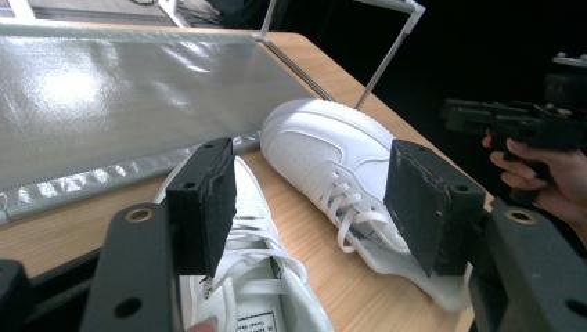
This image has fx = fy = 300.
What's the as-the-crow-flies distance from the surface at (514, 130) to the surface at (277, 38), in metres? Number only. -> 0.495
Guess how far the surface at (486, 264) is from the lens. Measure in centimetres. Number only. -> 7.0
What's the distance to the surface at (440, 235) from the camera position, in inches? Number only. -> 3.1
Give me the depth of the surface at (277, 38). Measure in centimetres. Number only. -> 65.2
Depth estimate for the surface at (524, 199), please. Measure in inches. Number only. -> 13.7
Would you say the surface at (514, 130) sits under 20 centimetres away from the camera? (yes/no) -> no
